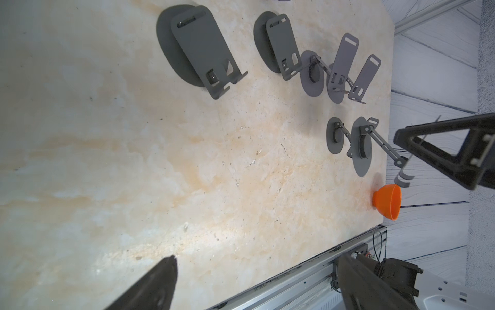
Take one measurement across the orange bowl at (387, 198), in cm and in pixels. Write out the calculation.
Physical span ≈ 9.3 cm
Edge pixels: (372, 198), (400, 203)
Apparent span = √((400 - 372)² + (203 - 198)²) = 28 px
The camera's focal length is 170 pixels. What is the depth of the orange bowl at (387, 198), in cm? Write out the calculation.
Distance = focal length · physical span / apparent span = 170 · 9.3 / 28 = 56.5 cm
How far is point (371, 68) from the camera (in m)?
0.353
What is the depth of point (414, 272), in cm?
36.5
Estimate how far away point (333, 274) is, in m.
0.432
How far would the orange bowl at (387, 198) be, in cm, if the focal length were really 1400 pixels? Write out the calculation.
Distance = focal length · physical span / apparent span = 1400 · 9.3 / 28 = 465.0 cm
